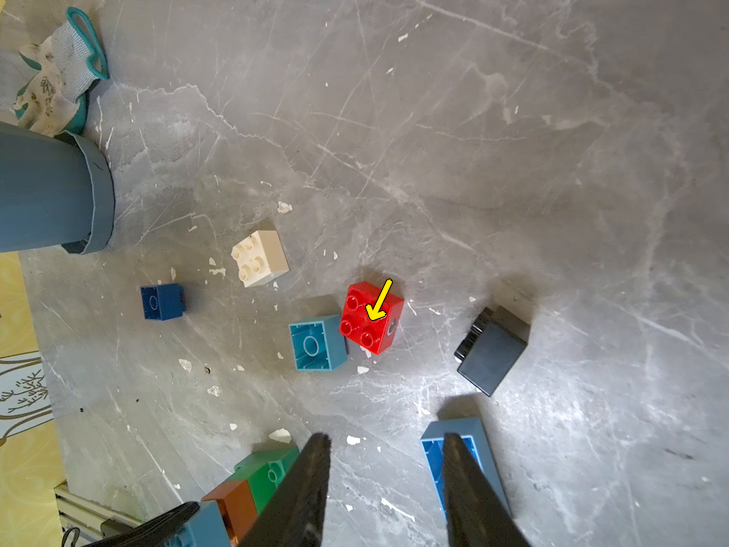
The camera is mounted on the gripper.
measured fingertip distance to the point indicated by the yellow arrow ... 10 cm
